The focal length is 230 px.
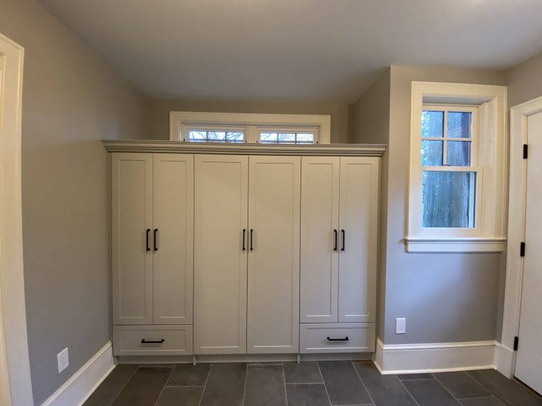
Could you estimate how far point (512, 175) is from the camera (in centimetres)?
185

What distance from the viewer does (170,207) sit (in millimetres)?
1932

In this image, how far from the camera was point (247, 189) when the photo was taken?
77.2 inches

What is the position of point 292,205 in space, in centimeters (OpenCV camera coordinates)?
(18, 2, 198)

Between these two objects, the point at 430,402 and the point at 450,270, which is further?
the point at 450,270

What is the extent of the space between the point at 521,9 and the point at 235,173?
6.52 feet

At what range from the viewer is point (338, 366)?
1.97 m

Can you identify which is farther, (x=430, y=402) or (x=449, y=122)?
(x=449, y=122)

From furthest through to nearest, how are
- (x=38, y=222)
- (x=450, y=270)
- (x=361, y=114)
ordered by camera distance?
(x=361, y=114)
(x=450, y=270)
(x=38, y=222)

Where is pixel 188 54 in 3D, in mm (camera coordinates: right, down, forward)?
(-602, -1091, 1722)

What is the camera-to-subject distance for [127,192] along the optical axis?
1909 millimetres

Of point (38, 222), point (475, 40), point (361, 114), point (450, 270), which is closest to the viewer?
point (38, 222)

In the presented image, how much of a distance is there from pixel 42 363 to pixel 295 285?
5.41 feet

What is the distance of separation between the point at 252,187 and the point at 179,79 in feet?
3.83

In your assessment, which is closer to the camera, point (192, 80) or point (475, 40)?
point (475, 40)

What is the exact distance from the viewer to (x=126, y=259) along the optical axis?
192cm

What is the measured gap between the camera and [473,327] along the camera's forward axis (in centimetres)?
195

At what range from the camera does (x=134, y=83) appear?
2.19m

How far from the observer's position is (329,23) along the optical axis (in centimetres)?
140

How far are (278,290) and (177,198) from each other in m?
1.14

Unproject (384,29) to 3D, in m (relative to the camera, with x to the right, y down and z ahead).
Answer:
(0.71, -1.08, 1.46)

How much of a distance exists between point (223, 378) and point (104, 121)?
2219 millimetres

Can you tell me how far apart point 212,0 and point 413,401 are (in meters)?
2.80
